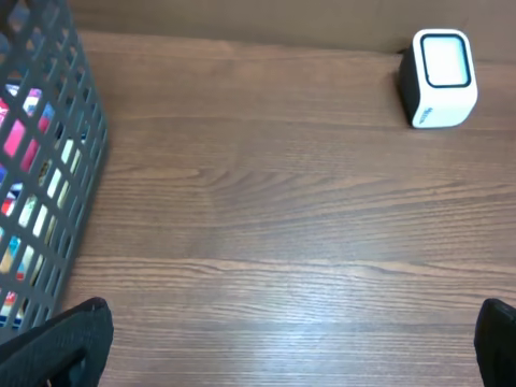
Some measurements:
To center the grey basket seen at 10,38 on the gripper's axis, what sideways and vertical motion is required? Left 18.4 cm, then up 6.4 cm.
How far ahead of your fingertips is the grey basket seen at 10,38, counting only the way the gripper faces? 18.1 cm.
